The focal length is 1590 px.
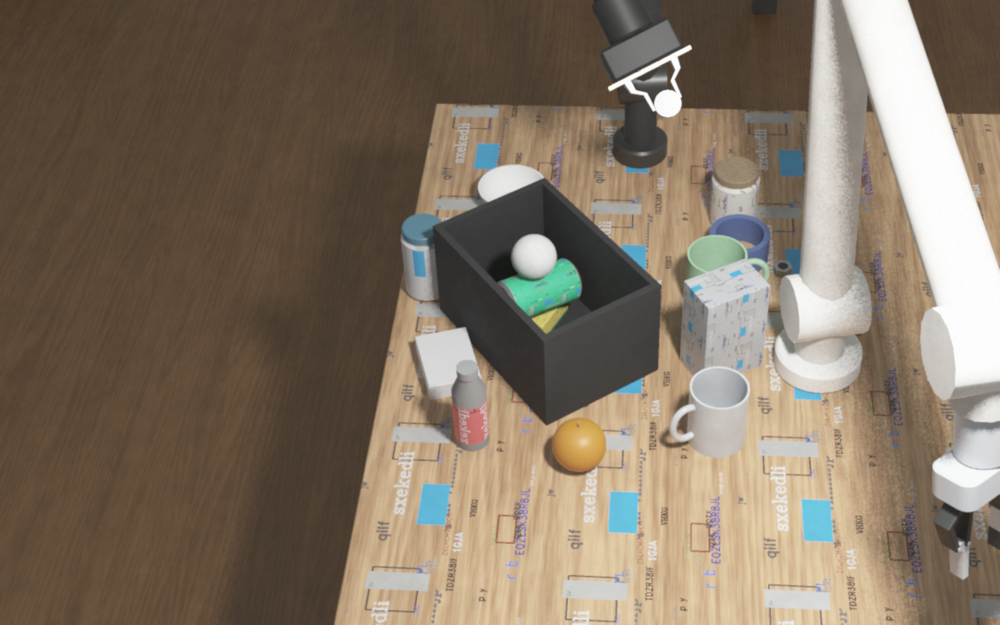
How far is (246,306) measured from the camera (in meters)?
3.422

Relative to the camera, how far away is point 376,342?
3324 mm

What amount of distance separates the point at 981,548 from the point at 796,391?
1.179 ft

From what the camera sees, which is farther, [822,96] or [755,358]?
[755,358]

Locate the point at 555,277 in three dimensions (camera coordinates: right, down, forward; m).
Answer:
(0.082, -0.052, 2.368)

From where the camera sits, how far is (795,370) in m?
2.305

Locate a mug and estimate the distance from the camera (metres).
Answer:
(713, 423), 2.187 metres

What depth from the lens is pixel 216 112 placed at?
3.948m

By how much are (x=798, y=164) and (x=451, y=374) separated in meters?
0.770

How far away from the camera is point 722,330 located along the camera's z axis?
2.267 meters

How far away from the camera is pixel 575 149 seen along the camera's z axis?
9.067ft

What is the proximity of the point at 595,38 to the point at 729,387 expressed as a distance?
2045 millimetres

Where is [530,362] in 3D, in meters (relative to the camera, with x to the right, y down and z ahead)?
(0.044, 0.070, 2.245)

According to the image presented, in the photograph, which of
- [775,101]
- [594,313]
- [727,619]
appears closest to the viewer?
[727,619]

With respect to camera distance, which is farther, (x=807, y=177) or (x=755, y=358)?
(x=755, y=358)

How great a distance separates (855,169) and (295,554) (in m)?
1.332

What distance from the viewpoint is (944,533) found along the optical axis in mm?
1744

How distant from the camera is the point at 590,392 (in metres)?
2.303
